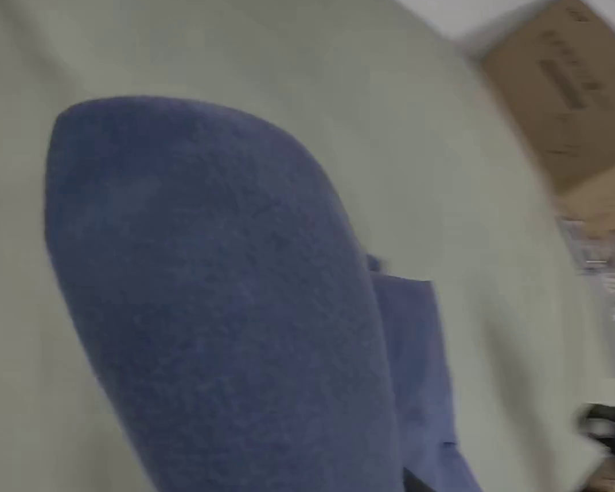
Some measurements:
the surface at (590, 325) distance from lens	53cm.
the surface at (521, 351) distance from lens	30cm.
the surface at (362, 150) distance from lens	29cm.
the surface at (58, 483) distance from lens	9cm.
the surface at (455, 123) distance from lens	48cm.
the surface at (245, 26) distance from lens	30cm.
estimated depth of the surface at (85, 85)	18cm.
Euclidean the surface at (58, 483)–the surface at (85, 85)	24cm.
